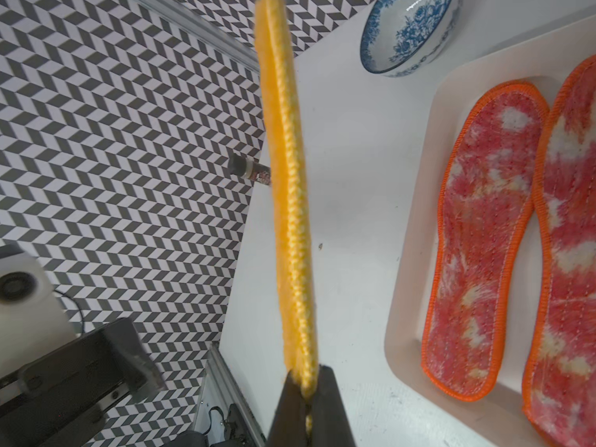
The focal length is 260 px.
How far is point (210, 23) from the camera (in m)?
0.586
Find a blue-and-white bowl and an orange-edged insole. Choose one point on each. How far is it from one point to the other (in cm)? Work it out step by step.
Blue-and-white bowl: at (413, 16), depth ~ 31.9 cm
Orange-edged insole: at (484, 196), depth ~ 22.6 cm
Difference across the image ~ 21.4 cm
Depth difference = 31.9 - 22.6 = 9.3 cm
Straight-line distance = sqrt(difference across the image**2 + depth difference**2) = sqrt(21.4**2 + 9.3**2) = 23.3 cm
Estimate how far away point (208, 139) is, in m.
0.643
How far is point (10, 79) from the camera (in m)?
0.444
